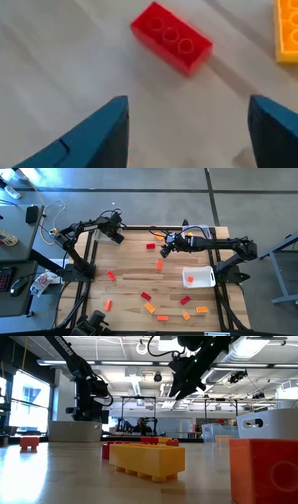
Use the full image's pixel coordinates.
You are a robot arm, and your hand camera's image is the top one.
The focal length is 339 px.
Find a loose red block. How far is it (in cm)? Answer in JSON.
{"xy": [173, 37], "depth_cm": 28.3}
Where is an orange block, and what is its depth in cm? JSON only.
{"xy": [297, 23], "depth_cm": 28.2}
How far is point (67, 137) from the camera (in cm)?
7.7
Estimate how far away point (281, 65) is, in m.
0.285
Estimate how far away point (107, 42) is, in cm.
30.3
